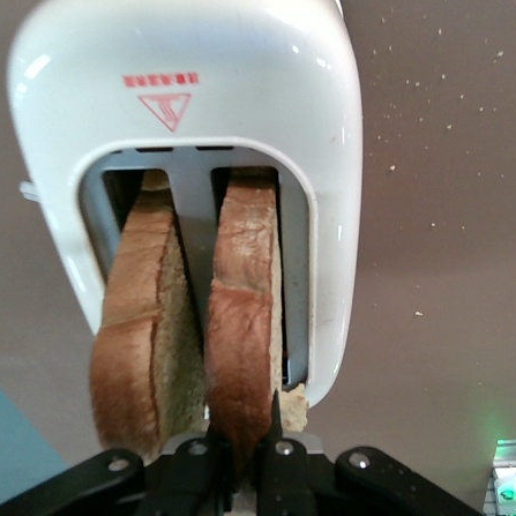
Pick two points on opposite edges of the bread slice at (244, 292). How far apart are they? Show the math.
True size: about 9.9 cm
Opposite edges: (240, 472), (247, 177)
Size in pixels = sqrt((247 - 240)^2 + (472 - 177)^2) = 295 px
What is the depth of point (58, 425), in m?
0.556
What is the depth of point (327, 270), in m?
0.187
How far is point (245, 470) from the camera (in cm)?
13.3
